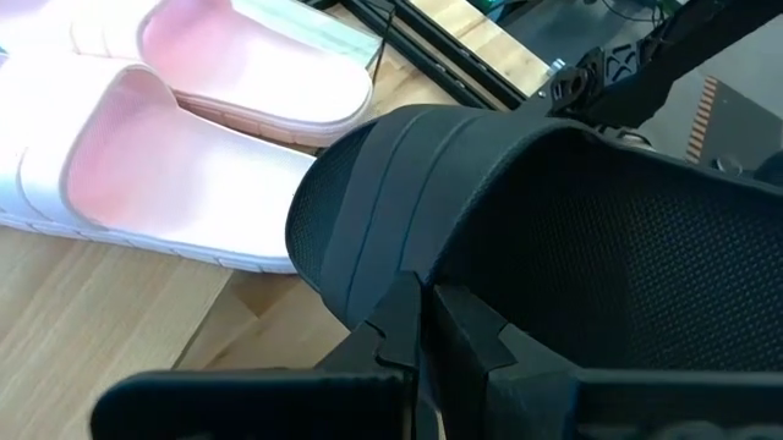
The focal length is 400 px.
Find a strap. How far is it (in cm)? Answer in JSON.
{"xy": [438, 150], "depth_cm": 11.2}
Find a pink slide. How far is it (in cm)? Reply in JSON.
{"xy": [126, 172], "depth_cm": 22.1}
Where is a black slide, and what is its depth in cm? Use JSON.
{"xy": [609, 242], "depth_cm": 13.9}
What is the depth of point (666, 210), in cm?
13.2
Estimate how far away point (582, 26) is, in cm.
188.6
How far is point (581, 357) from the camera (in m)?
0.14
